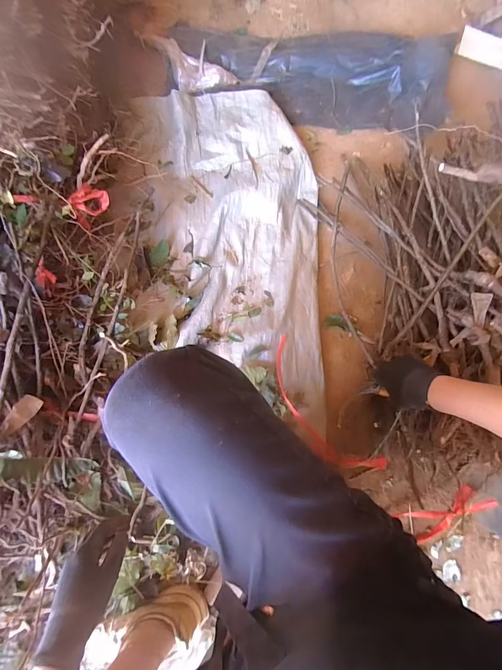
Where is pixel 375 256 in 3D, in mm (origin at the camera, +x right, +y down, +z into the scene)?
(283, -178, 738)

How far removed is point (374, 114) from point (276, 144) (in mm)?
255

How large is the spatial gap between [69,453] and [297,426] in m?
0.436

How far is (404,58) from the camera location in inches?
28.96

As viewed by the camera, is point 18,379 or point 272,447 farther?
point 18,379

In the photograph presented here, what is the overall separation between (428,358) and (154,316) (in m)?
0.548

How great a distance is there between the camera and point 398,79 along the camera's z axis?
0.749 meters

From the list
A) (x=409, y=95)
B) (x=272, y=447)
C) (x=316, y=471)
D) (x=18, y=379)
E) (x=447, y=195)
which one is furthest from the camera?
(x=409, y=95)

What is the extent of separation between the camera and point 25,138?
0.511 meters

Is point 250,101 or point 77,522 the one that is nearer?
point 77,522

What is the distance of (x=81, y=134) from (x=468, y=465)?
99.7 cm

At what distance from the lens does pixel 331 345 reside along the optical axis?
2.393ft

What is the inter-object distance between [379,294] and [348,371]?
191 mm

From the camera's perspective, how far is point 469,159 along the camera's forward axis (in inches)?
26.31

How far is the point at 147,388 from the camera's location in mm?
296

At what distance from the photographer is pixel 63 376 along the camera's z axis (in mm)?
598

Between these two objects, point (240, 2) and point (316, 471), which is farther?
point (240, 2)

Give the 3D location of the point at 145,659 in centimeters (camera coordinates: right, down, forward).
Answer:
(-17.5, 54.0, 54.0)

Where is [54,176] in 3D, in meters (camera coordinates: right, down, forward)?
(-0.338, -0.272, 0.556)

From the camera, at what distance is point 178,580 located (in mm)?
666

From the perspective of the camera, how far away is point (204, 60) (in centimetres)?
76.3

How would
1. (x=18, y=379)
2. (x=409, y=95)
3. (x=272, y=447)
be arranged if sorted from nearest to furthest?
(x=272, y=447) → (x=18, y=379) → (x=409, y=95)

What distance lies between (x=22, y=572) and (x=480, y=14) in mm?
1590
